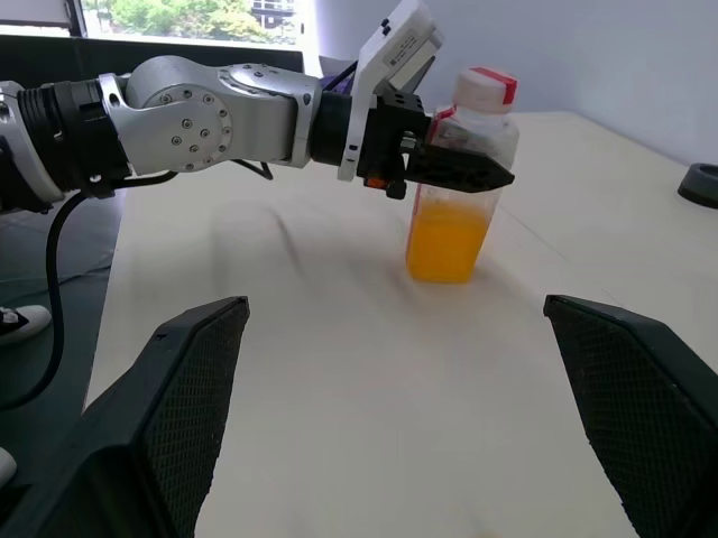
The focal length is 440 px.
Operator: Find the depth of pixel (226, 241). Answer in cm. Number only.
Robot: 39.8
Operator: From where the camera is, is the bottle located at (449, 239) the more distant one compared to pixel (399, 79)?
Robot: Yes
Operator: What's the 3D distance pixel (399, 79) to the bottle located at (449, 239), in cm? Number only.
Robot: 12.0
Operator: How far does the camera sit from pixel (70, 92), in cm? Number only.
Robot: 25.1
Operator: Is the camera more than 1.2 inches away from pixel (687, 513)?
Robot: Yes
